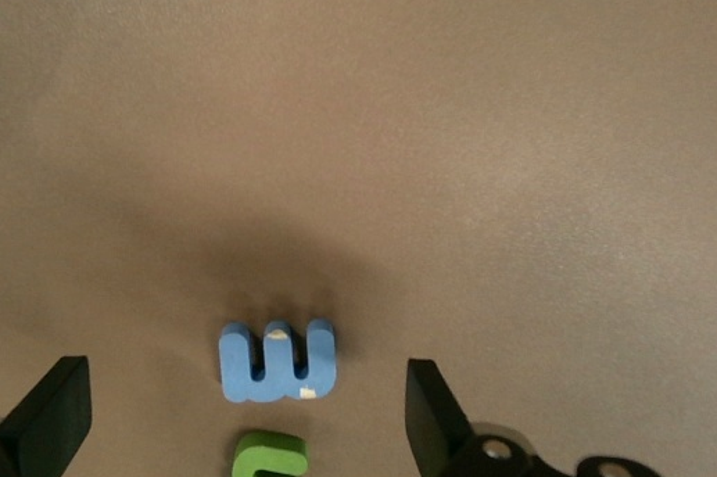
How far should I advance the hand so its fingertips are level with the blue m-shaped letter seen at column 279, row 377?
7 millimetres in the pointing direction.
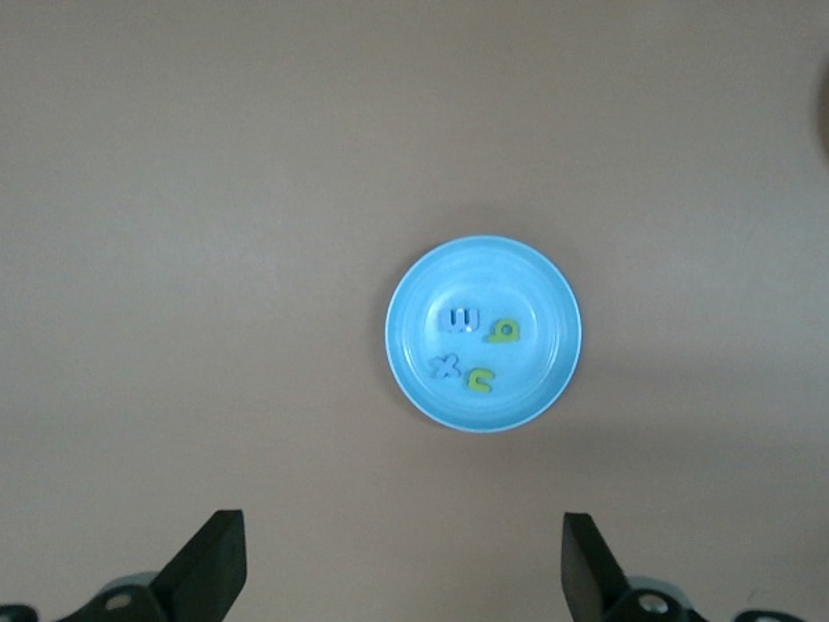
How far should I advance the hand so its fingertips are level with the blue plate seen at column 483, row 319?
408 millimetres in the pointing direction.
